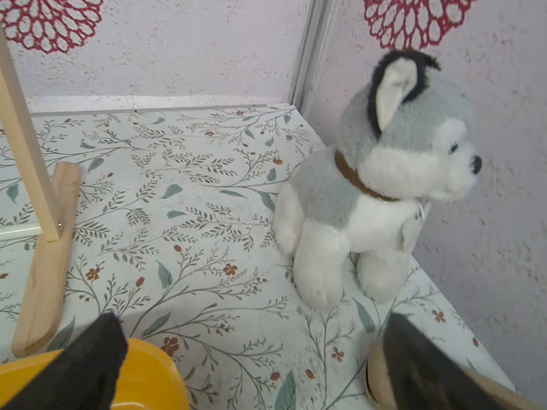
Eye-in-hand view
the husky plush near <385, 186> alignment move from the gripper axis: 106 mm to the right / 40 mm down.
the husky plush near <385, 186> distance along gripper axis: 150 mm.
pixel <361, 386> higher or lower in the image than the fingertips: Lower.
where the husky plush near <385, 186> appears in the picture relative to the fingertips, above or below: Above.
